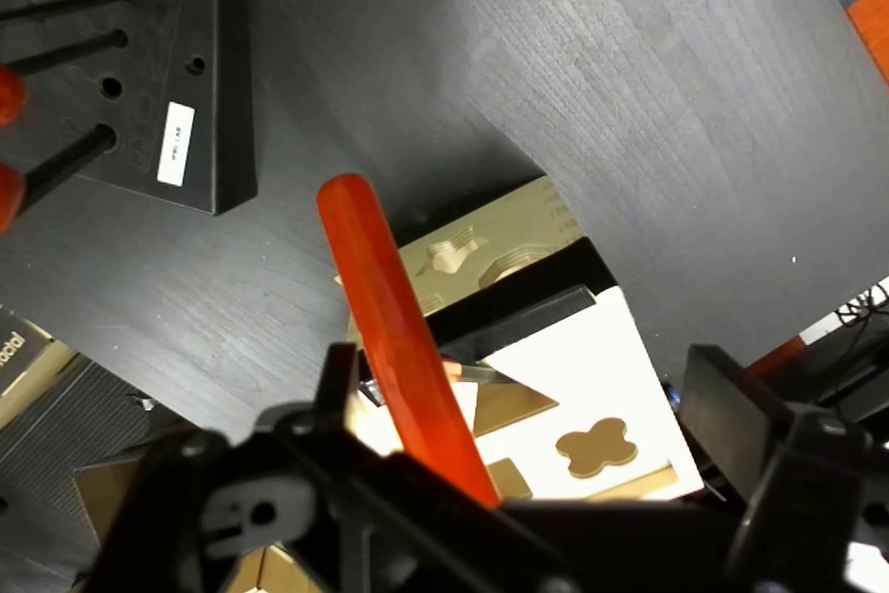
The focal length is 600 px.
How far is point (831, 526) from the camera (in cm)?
8.3
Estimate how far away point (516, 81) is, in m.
0.354
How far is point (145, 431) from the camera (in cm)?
153.1
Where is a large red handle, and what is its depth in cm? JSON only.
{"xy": [387, 314], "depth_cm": 17.5}
